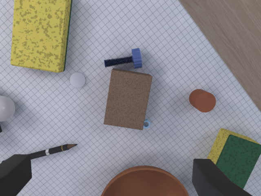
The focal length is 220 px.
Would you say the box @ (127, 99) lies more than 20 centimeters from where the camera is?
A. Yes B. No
A.
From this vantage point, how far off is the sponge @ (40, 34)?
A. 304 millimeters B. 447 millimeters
A.
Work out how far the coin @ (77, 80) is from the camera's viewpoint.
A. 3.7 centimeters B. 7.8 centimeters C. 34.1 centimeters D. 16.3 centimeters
C.
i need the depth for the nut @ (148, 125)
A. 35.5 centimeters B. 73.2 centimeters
A.
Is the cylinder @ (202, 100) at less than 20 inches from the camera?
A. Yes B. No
A.
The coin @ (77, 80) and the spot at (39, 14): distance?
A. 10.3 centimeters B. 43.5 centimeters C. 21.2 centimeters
A.
